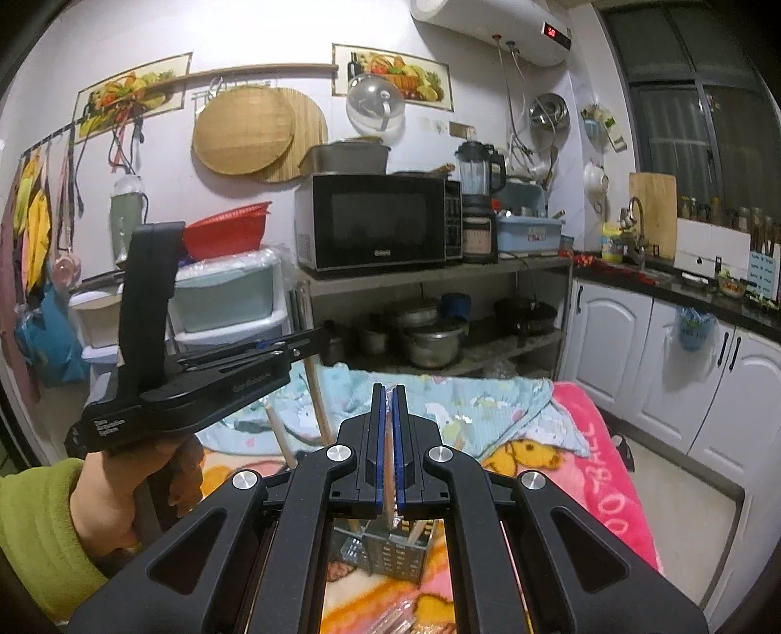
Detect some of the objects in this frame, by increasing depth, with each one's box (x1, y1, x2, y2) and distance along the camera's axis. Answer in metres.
gray plastic basket: [330, 520, 439, 585], 0.225 m
light blue cloth: [198, 362, 590, 459], 0.507 m
red plastic basket: [184, 201, 271, 260], 0.699 m
metal pot: [299, 140, 390, 176], 0.710 m
black microwave: [295, 174, 462, 274], 0.751 m
wooden cutting board: [193, 86, 295, 175], 0.810 m
wooden cutting board: [257, 88, 328, 183], 0.915 m
blender: [455, 141, 506, 263], 0.925 m
metal pot: [403, 320, 464, 369], 0.975 m
metal pot: [386, 298, 439, 329], 1.041 m
blue plastic bin: [497, 215, 563, 254], 1.069 m
metal pot: [357, 314, 389, 356], 1.083 m

